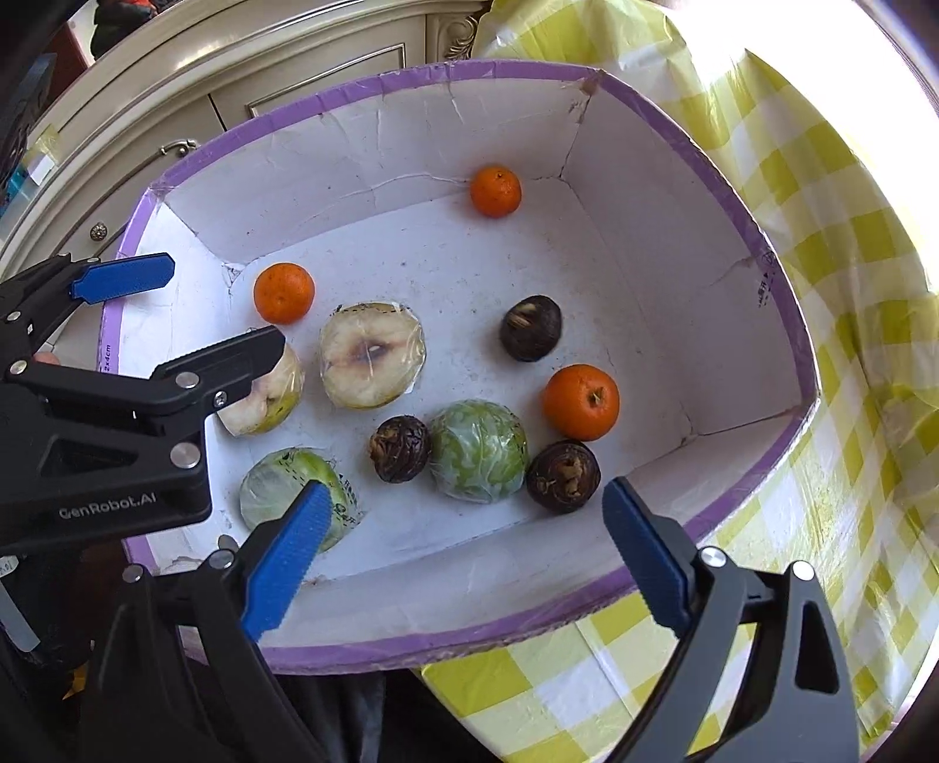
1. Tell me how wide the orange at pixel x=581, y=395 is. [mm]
About 44 millimeters, judging by the image.
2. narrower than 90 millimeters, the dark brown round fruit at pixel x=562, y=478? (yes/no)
yes
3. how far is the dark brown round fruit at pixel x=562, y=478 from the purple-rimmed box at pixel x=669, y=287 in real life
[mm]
The distance is about 144 millimeters.
